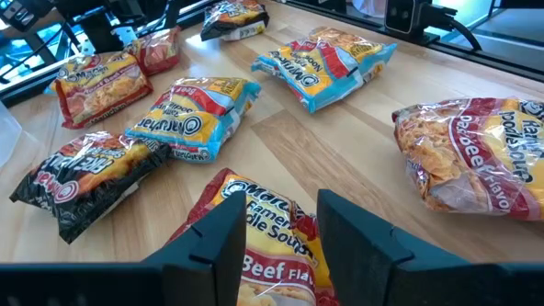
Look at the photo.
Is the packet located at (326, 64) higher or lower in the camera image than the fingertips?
Higher.

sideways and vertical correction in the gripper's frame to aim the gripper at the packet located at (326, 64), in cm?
Right by 7.0 centimeters / up by 3.4 centimeters.

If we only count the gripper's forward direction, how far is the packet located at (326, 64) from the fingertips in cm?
Around 24.3 centimeters.

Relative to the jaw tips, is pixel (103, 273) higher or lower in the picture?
Lower.

